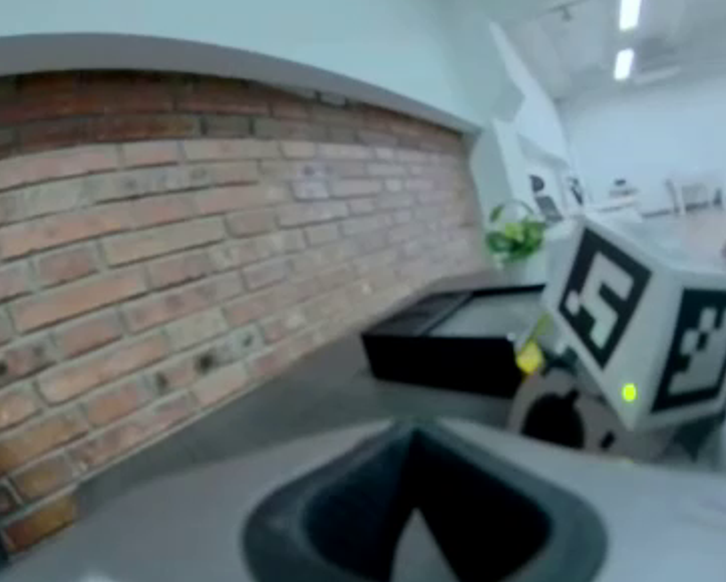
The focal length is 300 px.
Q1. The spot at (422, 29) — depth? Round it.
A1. 107 cm

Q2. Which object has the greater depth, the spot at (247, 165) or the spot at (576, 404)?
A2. the spot at (247, 165)

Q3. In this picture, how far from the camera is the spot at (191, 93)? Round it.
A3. 55 cm

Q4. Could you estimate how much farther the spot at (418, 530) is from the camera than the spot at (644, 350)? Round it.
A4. 12 cm

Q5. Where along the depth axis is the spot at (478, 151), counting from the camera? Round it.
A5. 147 cm

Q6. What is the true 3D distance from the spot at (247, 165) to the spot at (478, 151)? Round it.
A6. 130 cm

